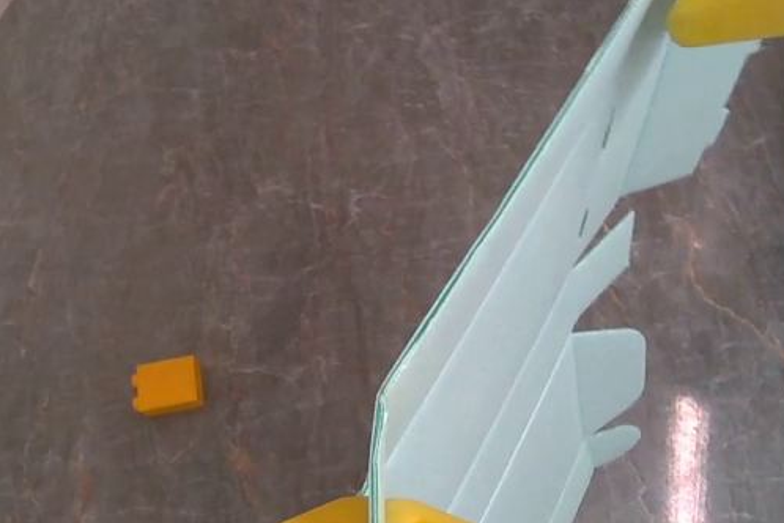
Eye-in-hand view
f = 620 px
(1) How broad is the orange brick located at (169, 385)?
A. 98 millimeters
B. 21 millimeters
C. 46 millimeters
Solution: C.
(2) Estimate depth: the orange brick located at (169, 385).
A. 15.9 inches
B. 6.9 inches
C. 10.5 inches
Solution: A.
